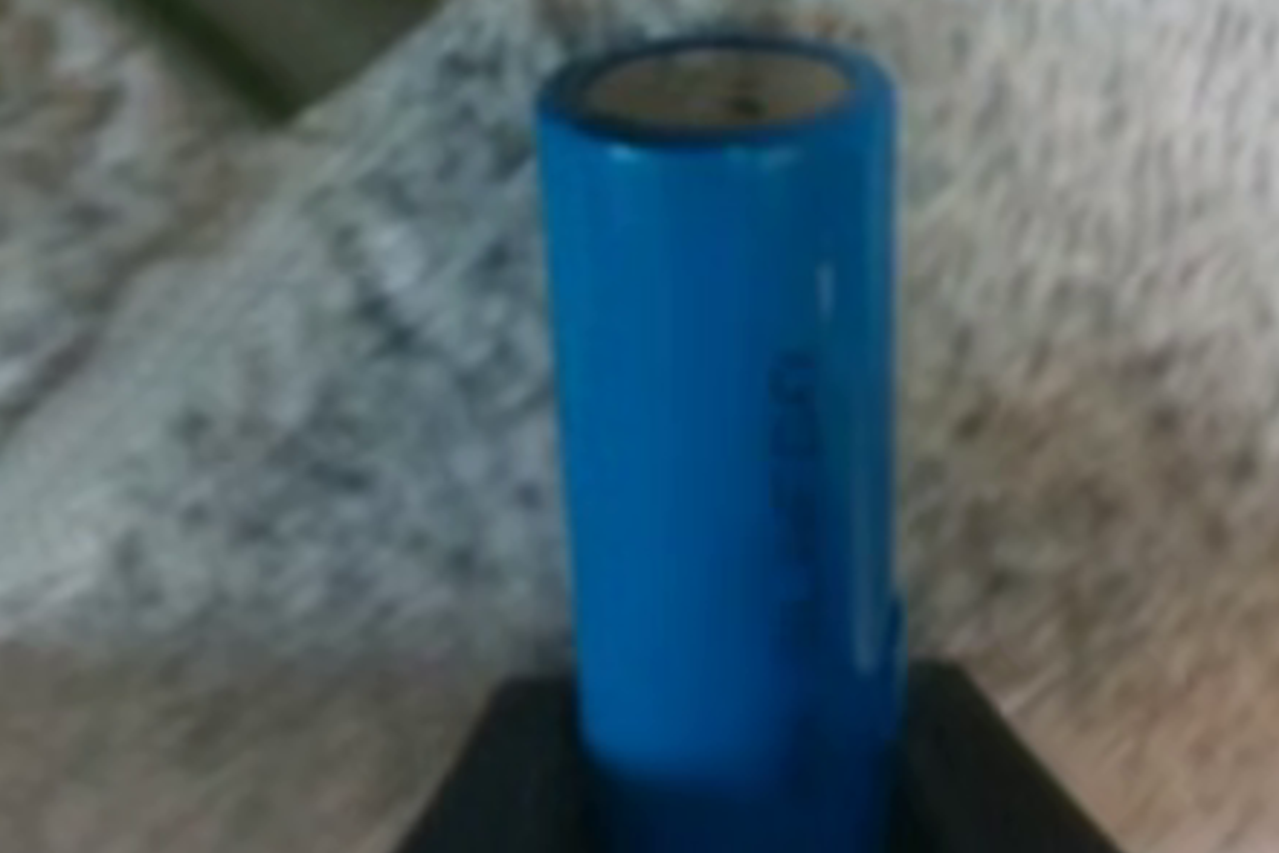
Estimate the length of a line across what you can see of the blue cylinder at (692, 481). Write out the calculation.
Physical span ≈ 1.4 cm
Edge pixels: (566, 483), (891, 478)
Apparent span = √((891 - 566)² + (483 - 478)²) = 325 px
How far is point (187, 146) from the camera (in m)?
0.094
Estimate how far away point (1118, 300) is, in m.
0.102
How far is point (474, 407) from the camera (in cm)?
10.1
